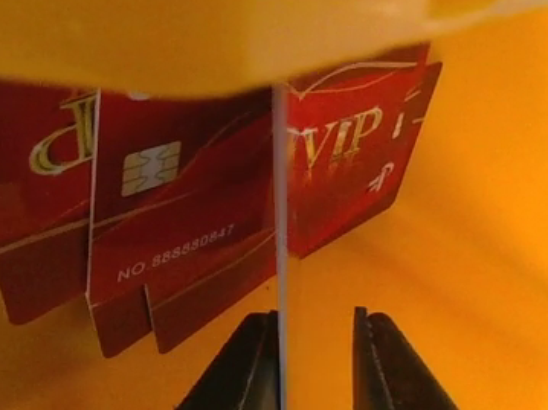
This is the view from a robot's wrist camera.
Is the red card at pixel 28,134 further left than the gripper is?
Yep

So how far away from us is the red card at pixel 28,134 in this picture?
Close to 3.2 in.

